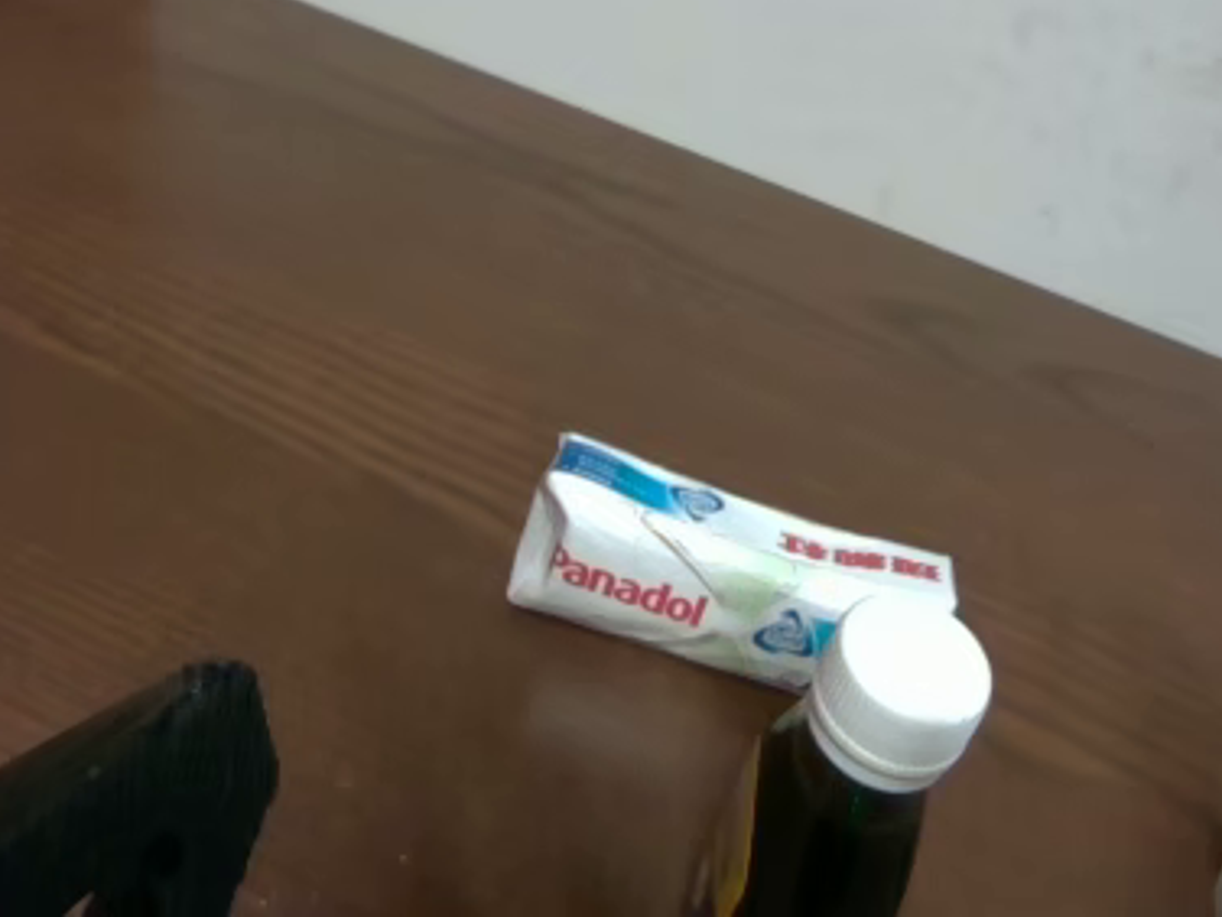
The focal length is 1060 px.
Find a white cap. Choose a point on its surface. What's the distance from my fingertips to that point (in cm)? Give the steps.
Where the fingertips would meet: pixel (735, 709), depth ≈ 9.5 cm
White cap: pixel (901, 691), depth ≈ 18.2 cm
Ahead = object depth − fingertip depth = 18.2 − 9.5 = 8.7 cm
Right of the fingertips ≈ 2.8 cm
Down from the fingertips ≈ 2.8 cm
Distance = √(ahead² + right² + down²) = √(8.7² + 2.8² + 2.8²) = 9.6 cm
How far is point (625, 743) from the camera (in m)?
0.288
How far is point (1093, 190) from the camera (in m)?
0.589
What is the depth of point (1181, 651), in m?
0.386
